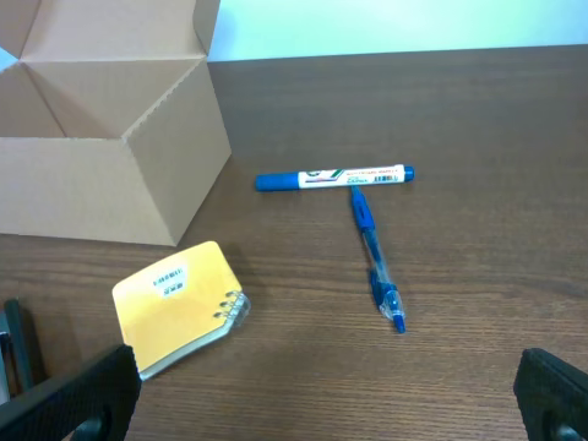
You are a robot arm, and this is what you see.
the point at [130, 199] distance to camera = 29.9 centimeters
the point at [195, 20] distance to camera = 35.3 centimeters
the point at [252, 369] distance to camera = 24.5 centimeters
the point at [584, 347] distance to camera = 22.1 centimeters
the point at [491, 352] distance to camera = 22.8 centimeters
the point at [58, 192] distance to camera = 31.0 centimeters
